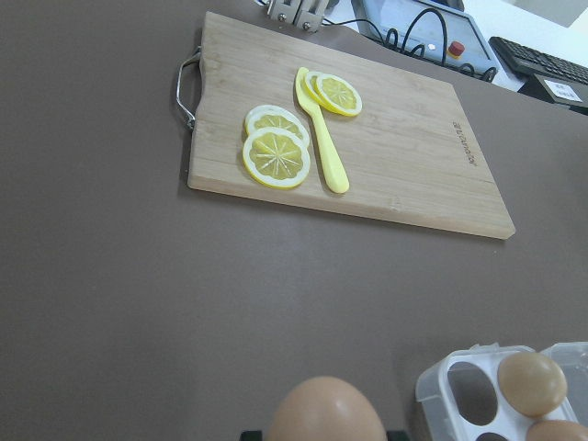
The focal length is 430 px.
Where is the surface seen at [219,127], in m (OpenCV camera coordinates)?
(-0.065, -0.082, 0.368)

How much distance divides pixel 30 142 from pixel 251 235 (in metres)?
0.178

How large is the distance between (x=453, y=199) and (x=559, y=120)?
373mm

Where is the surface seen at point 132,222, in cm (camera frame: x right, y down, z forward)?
(-11.7, 0.0, 30.9)

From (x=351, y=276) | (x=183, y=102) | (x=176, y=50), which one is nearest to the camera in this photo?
(x=351, y=276)

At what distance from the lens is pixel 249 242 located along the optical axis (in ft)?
1.099

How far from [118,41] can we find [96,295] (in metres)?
0.266

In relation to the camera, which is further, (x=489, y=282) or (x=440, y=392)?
(x=489, y=282)

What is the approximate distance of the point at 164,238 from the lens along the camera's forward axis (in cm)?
31.1

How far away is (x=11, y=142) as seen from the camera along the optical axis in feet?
1.024

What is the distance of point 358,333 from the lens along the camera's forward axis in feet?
1.058

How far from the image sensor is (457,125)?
0.517m

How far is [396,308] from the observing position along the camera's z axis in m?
0.348

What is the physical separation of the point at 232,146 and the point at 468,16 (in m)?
0.872

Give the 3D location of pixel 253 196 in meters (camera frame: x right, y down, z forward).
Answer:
(-0.034, -0.022, 0.354)

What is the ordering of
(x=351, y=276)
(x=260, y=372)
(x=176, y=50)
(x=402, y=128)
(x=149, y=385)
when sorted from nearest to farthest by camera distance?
(x=149, y=385), (x=260, y=372), (x=351, y=276), (x=176, y=50), (x=402, y=128)

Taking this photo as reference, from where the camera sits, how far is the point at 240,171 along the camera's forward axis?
0.349 meters

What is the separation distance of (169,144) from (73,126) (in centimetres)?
7.4

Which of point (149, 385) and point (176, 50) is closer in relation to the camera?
point (149, 385)

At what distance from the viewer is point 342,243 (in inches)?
14.48

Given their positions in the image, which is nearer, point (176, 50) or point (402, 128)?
point (176, 50)

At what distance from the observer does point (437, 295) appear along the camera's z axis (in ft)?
1.221

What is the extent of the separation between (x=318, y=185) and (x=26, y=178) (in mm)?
222
